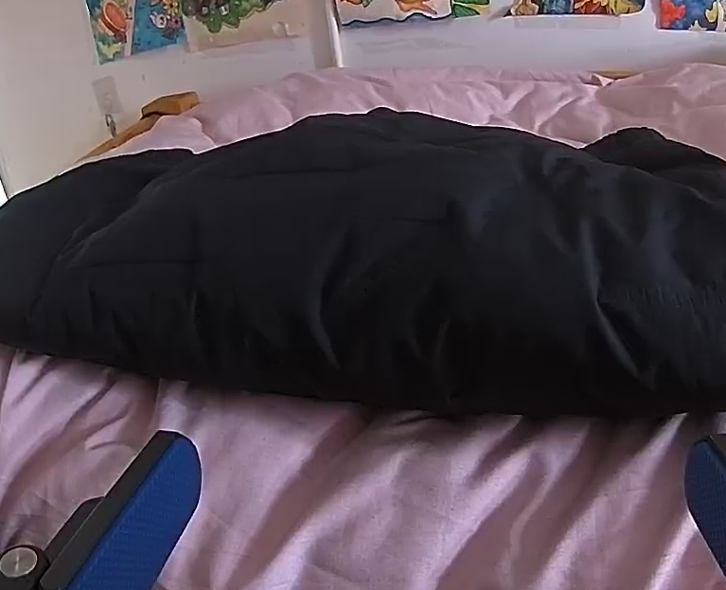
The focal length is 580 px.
<question>Compute the depth of the spot at 623,295 in camera coordinates. Tell me briefly.</question>
<answer>Roughly 17.8 centimetres.</answer>
<question>I'm trying to figure out if the spot at 669,335 or the spot at 309,583 is closer to the camera. Which? Answer in a sentence.</question>
<answer>That's the spot at 669,335.</answer>
<question>Tell me the distance from the viewpoint to the spot at 589,299. Answer in a sentence.</question>
<answer>It's about 18.0 centimetres away.</answer>
<question>Guess how far the spot at 107,253 is from the lens. Answer in a sentence.</question>
<answer>That's 25.5 centimetres.</answer>
<question>distance from camera to the spot at 258,234? Tell me briefly.</question>
<answer>Roughly 22.9 centimetres from the viewpoint.</answer>
<question>Measure the straight-line distance from the spot at 258,234 to the spot at 107,253. Tell me briefly.</question>
<answer>Looks like 8.4 centimetres.</answer>
<question>Depth reading at the spot at 345,300? Tell me briefly.</question>
<answer>Maybe 21.6 centimetres.</answer>
